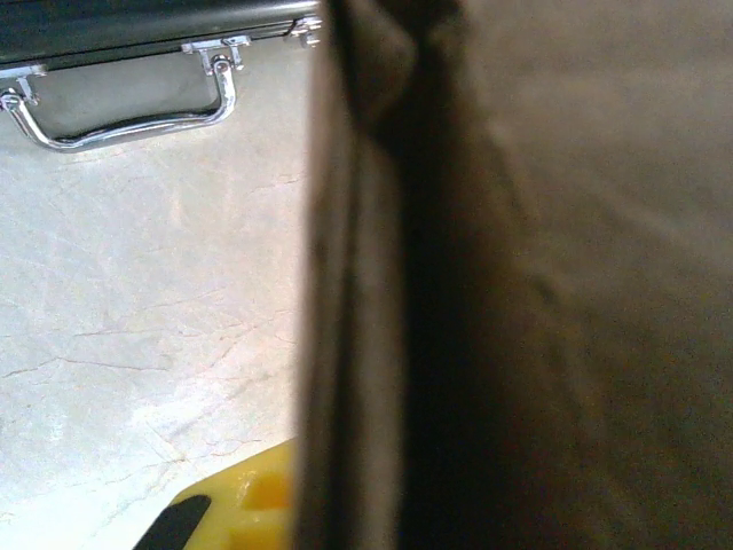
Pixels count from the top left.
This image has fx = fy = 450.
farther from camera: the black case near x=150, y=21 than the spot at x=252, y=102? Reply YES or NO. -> NO
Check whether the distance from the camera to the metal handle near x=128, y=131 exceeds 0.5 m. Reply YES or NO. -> NO
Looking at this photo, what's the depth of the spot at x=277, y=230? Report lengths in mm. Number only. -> 284
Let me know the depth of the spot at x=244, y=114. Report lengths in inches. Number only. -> 10.2
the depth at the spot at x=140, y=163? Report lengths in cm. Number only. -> 24.9
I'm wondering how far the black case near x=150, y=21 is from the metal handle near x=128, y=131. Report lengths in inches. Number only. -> 2.7
